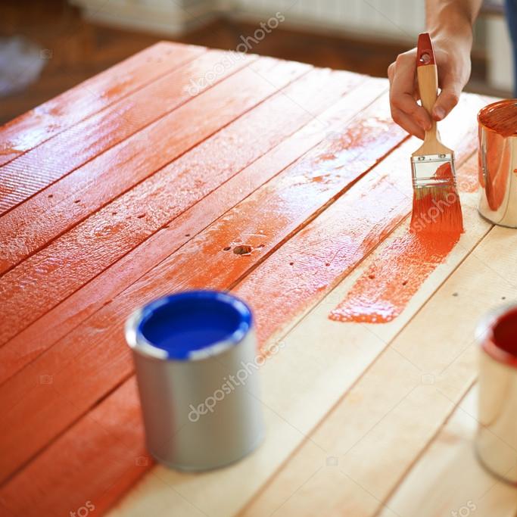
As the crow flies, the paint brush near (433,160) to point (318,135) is 0.9 feet.
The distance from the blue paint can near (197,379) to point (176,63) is 2.8 feet.
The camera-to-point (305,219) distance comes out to 4.7 feet.
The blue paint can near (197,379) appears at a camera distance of 3.5 feet.
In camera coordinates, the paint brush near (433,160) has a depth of 4.6 feet.
